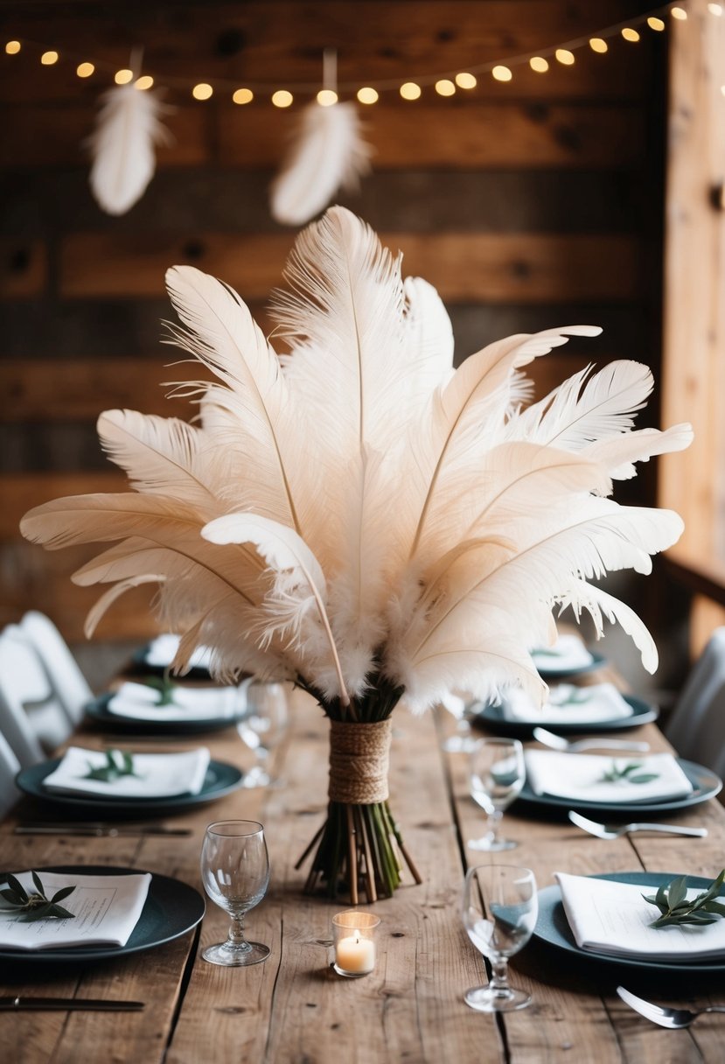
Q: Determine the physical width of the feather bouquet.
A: approximately 1.9 feet
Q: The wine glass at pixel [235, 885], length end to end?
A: approximately 0.4 feet
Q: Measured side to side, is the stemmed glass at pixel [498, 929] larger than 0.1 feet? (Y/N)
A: Y
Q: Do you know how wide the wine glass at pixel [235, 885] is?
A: approximately 0.2 feet
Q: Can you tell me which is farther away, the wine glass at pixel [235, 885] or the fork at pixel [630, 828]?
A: the fork
